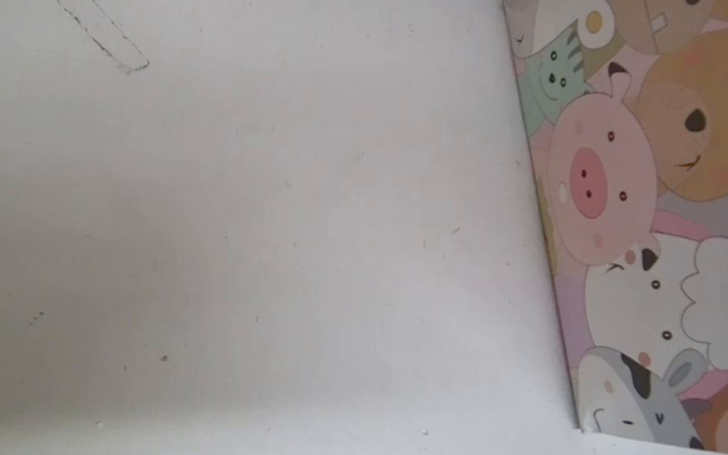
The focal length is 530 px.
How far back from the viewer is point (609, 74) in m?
0.26

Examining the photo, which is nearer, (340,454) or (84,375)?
(84,375)

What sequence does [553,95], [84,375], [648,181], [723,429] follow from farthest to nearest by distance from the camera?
[553,95]
[648,181]
[723,429]
[84,375]

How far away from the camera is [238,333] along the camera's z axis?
22.6 centimetres

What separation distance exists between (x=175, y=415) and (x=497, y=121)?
0.688 feet

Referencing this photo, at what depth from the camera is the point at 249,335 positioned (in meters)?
0.23

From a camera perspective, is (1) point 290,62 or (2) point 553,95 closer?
(1) point 290,62

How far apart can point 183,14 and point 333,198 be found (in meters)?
0.10

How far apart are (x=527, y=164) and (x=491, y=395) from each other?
0.367ft

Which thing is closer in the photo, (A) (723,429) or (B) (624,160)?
(A) (723,429)

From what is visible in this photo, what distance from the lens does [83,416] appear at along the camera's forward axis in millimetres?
193

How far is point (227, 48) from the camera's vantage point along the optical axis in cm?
24.9

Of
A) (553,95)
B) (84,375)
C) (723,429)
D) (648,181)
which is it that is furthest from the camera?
(553,95)

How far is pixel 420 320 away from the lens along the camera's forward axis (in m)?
0.26

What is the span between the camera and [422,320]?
0.859 feet

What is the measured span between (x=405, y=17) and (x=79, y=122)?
0.17m

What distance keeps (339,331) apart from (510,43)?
0.557 feet

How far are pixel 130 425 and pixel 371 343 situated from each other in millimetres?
113

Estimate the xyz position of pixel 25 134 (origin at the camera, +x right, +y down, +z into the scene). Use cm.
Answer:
(-14.3, -3.7, 20.6)

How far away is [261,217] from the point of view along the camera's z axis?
0.24 m

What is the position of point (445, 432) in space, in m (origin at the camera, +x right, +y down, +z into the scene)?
(0.036, 0.091, 0.256)

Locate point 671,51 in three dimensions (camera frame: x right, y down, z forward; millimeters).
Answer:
(108, -58, 233)

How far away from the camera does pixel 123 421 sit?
0.20 m
